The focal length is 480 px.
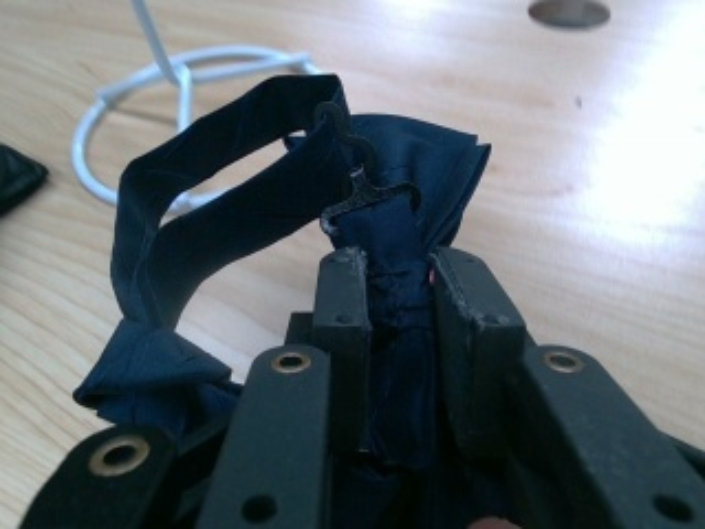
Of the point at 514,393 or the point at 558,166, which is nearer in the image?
the point at 514,393

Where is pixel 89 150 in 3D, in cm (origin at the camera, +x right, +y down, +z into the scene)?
(-13.5, -5.8, 24.7)

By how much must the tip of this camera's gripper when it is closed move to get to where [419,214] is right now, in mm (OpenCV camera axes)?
(8, -20, 22)

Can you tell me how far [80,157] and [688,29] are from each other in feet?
1.119

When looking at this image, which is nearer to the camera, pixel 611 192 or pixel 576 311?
pixel 576 311

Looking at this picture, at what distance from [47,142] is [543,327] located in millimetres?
260

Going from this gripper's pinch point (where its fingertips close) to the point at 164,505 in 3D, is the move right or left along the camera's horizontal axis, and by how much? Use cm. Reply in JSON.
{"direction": "left", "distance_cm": 3.2}

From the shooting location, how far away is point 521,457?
0.073 m

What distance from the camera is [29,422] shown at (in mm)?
157

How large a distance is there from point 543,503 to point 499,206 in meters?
0.150

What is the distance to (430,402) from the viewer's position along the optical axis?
92 mm

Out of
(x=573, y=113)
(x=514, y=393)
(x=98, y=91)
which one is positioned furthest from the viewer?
(x=98, y=91)

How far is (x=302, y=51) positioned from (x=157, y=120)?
0.317 feet

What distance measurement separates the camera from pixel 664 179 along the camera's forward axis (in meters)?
0.199

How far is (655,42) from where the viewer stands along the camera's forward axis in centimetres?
26.6

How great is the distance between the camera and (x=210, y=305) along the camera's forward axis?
0.179m

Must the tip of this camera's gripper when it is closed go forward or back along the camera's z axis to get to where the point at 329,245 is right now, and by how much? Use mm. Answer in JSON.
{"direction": "forward", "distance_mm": 79}

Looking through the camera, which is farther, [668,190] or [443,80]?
[443,80]

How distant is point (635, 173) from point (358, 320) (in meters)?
0.180

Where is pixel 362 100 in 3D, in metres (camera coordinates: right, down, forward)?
(0.005, -0.087, 0.253)

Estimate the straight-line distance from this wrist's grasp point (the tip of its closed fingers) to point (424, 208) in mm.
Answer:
34

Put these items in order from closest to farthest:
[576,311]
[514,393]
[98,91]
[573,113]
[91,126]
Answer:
[514,393] → [576,311] → [573,113] → [91,126] → [98,91]

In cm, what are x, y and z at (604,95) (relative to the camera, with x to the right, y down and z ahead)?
(12.8, -8.5, 23.9)

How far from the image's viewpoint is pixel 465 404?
0.261 ft

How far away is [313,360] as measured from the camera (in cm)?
7.1

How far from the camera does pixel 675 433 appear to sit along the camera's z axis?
13.6 centimetres
